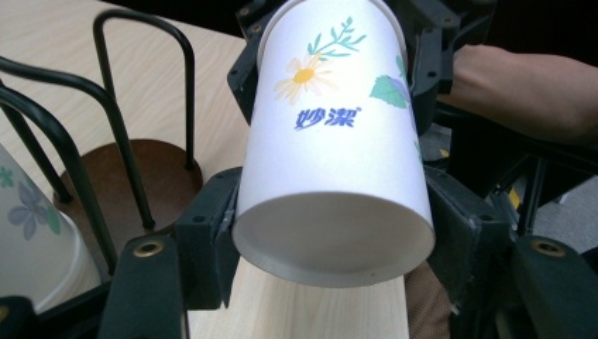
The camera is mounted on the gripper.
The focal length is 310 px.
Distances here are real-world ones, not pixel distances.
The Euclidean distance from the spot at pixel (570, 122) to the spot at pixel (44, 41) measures 609 mm.
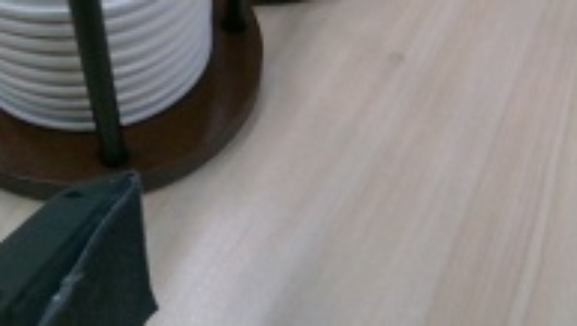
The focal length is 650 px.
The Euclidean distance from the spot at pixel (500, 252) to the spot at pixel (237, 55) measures 104 mm.
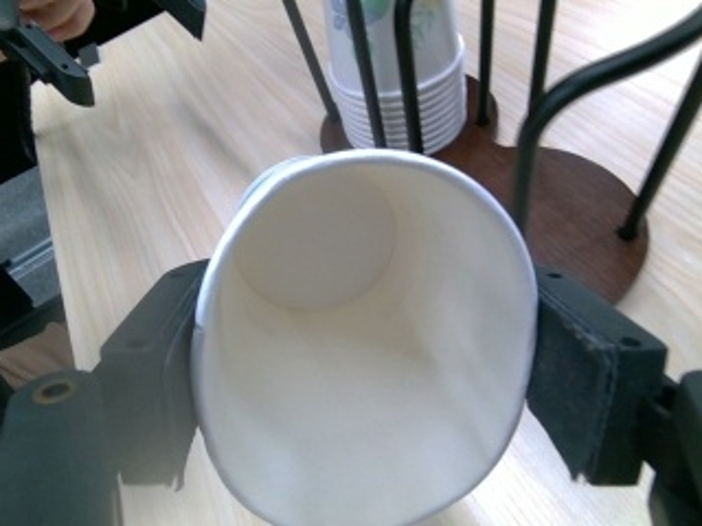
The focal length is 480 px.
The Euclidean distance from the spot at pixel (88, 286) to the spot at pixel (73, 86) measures 124 mm.
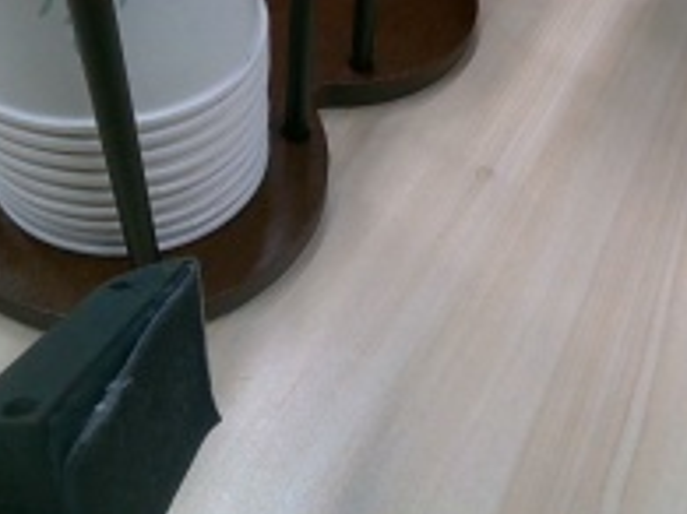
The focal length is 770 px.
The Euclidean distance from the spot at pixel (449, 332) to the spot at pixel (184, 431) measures 116 mm.
